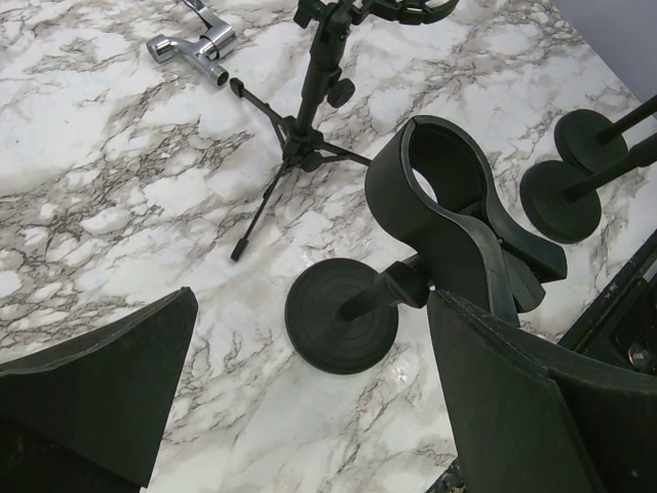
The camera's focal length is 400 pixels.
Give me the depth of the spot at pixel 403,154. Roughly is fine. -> 17 cm
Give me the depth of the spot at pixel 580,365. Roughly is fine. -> 8 cm
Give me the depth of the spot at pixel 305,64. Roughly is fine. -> 47 cm
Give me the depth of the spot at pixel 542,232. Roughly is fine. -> 48 cm
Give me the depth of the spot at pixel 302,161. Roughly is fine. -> 37 cm
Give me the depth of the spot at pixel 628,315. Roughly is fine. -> 47 cm
